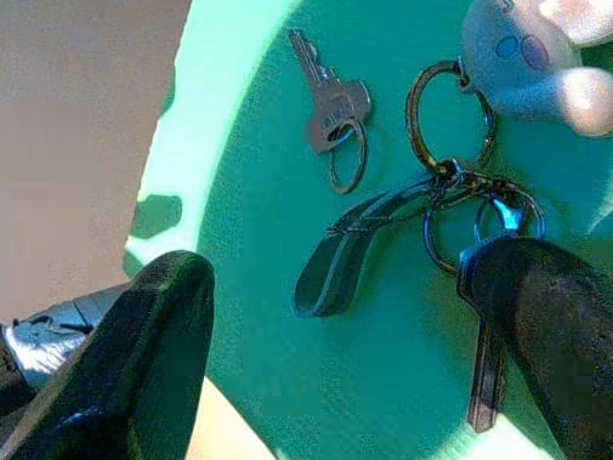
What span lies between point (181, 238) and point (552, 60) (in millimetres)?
189

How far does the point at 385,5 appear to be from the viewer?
0.500ft

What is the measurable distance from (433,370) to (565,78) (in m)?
0.07

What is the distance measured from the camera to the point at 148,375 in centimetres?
6.6

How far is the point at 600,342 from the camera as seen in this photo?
2.54 inches

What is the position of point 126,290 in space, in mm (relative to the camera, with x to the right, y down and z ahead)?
(-30, 10, 82)

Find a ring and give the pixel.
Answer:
(363, 151)

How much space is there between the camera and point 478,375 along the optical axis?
0.11 metres

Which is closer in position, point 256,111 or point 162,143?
point 256,111

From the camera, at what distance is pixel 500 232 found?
0.364 ft

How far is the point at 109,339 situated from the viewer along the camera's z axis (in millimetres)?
70

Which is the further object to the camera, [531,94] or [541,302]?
[531,94]

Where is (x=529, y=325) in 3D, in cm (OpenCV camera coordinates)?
(3.7, 1.6, 7.9)

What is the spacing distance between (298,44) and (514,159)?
0.330 ft

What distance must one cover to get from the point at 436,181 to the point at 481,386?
0.154ft

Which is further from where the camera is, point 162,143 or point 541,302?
point 162,143

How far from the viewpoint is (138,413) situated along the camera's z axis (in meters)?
0.06

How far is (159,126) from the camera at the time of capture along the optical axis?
0.27m
